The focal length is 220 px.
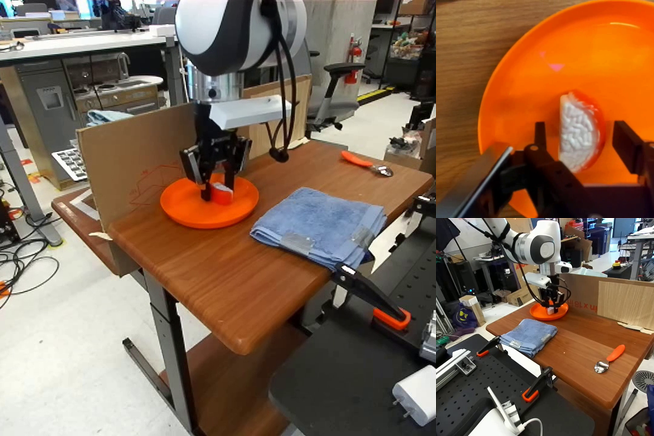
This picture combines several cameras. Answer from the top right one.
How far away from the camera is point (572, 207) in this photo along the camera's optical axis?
0.073 m

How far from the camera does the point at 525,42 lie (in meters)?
0.149

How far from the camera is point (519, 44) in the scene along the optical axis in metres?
0.147

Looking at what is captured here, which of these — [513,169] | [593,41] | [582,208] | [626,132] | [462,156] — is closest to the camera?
[582,208]

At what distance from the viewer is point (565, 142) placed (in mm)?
163

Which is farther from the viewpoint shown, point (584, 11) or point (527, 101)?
point (527, 101)

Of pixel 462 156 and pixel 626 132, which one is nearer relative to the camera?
pixel 626 132

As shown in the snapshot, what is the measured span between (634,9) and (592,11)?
0.089 feet

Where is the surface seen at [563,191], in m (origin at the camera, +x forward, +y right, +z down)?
(0.082, 0.007, 0.030)

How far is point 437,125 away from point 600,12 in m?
0.149

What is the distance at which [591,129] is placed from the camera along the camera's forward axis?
0.524 ft

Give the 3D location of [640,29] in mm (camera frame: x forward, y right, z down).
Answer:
(159, 68, -57)

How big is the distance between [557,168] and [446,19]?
0.127m

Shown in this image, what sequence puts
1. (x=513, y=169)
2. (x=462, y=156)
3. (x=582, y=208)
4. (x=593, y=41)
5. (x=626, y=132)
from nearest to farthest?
(x=582, y=208)
(x=513, y=169)
(x=626, y=132)
(x=593, y=41)
(x=462, y=156)

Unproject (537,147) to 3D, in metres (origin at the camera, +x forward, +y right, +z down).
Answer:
(0.125, -0.005, 0.022)

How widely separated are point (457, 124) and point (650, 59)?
0.159m

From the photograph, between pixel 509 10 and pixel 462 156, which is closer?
pixel 509 10

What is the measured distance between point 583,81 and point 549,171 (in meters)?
0.095

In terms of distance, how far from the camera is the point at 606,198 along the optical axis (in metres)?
0.085

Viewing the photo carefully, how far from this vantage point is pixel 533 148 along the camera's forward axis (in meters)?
0.124

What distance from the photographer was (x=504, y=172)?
0.357 ft

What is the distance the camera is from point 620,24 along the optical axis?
6.23 inches

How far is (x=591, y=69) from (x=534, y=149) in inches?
3.23
